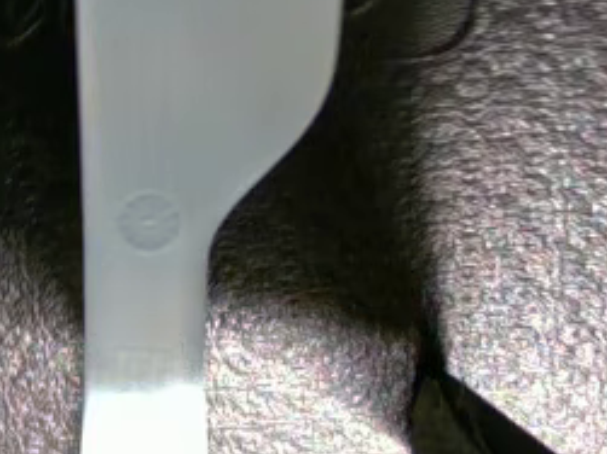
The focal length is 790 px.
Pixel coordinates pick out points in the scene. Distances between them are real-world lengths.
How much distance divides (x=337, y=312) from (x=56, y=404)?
0.118 feet

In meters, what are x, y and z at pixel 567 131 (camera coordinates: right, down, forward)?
(0.026, -0.010, 0.084)

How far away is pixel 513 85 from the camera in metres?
0.08

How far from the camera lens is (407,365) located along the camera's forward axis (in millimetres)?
98

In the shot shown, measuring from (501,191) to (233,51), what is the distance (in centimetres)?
3.3

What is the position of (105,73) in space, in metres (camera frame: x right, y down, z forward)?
(-0.019, -0.015, 0.074)

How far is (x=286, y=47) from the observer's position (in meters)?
0.07

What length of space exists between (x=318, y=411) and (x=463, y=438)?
0.02m

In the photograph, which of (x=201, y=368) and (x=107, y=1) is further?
(x=201, y=368)

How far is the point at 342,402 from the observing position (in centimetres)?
9.9

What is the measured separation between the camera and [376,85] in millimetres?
79

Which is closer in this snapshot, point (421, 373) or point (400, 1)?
point (400, 1)

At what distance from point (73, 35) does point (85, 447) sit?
0.172 feet

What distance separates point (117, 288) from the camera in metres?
0.09

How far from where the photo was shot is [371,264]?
0.09m

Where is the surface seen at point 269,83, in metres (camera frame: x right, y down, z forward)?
(-0.003, -0.014, 0.077)

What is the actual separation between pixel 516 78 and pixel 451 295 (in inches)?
1.03

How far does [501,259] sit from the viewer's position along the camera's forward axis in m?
0.09

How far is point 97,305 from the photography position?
0.287 ft

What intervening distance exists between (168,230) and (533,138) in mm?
39
